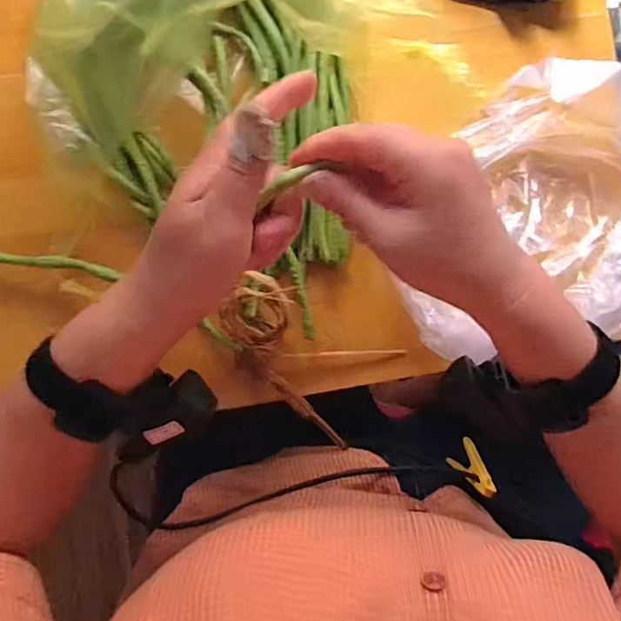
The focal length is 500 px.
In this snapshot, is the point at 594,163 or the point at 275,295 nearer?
the point at 275,295

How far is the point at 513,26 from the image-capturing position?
0.442 m

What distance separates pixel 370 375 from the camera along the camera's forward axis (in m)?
0.434

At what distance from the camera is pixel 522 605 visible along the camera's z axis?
0.837 ft

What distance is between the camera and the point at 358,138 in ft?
0.831

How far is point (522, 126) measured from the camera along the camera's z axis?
0.403 meters

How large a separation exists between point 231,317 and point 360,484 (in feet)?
0.556

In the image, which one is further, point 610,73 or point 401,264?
point 610,73

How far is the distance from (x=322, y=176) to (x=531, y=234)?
0.243m

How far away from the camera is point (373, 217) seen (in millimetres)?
261

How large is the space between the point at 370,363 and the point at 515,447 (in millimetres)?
168

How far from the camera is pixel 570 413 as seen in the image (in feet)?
0.950

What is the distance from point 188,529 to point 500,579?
245 millimetres

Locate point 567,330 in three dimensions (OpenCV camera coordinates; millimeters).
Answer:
(141, 11, 270)

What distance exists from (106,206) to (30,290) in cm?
9.0

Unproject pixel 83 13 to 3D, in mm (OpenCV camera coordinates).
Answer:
(-162, -212, 357)

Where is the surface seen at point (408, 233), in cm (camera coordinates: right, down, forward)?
(5.1, -4.0, 25.8)

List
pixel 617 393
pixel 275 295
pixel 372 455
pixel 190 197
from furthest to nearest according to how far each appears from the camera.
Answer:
pixel 372 455 → pixel 275 295 → pixel 617 393 → pixel 190 197

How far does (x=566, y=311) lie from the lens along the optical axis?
273 mm

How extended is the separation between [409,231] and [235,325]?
0.186m

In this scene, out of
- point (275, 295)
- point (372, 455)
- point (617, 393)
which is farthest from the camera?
point (372, 455)

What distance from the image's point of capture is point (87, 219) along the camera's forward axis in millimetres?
393
